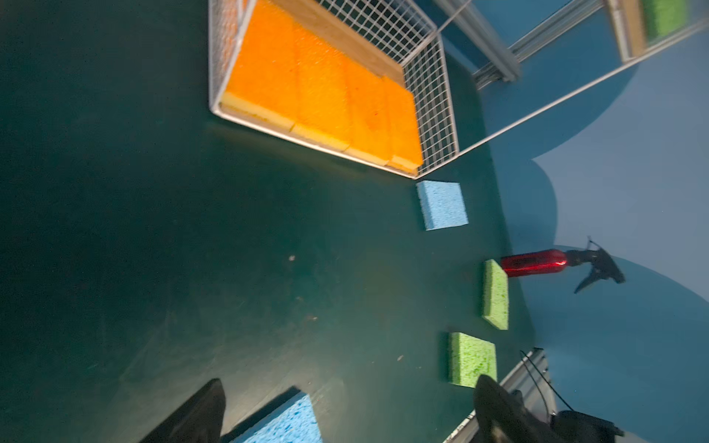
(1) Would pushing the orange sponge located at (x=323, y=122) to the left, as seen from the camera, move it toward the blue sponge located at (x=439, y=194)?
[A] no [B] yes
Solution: [A]
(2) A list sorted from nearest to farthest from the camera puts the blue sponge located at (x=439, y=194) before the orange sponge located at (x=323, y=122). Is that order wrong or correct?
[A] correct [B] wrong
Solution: [B]
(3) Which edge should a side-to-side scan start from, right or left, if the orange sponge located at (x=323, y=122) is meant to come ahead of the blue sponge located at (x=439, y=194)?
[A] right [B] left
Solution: [B]
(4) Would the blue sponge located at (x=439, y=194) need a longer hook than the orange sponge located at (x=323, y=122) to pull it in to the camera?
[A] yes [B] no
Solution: [A]
